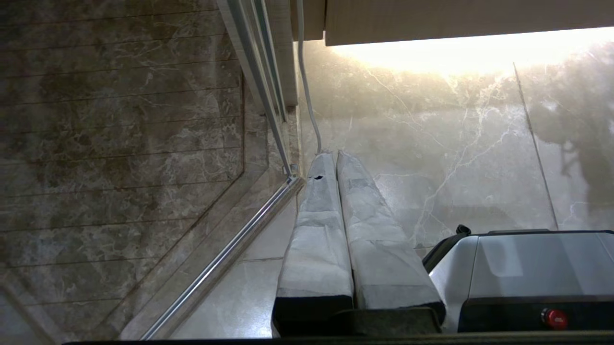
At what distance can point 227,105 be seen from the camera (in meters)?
0.75

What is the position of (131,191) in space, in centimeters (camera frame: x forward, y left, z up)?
(69.0, 38.3, -3.1)

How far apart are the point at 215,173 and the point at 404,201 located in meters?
0.43

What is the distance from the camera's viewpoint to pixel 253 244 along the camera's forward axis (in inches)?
26.84

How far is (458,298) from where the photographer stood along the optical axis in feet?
1.45

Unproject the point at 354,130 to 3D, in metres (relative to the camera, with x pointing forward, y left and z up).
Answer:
(0.745, -0.117, 0.112)

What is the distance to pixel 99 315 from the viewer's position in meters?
0.63

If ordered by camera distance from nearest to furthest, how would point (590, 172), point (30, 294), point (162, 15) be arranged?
1. point (30, 294)
2. point (590, 172)
3. point (162, 15)

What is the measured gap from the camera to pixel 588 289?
0.44 m

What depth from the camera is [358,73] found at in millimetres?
779

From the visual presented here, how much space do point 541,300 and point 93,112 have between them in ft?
3.11

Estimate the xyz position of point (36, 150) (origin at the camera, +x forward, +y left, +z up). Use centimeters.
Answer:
(71.7, 61.5, 6.1)

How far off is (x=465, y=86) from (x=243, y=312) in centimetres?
73.5

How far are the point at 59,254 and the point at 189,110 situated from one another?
0.41 meters

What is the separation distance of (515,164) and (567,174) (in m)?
0.12

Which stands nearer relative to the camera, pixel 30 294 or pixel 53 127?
pixel 30 294

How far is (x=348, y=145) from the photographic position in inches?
28.97

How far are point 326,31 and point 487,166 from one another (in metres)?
0.48

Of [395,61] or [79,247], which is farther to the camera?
[395,61]

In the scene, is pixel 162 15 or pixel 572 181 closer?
pixel 572 181

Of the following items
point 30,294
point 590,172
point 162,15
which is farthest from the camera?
point 162,15

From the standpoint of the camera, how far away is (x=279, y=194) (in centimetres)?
67.5

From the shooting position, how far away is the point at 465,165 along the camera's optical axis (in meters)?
0.72
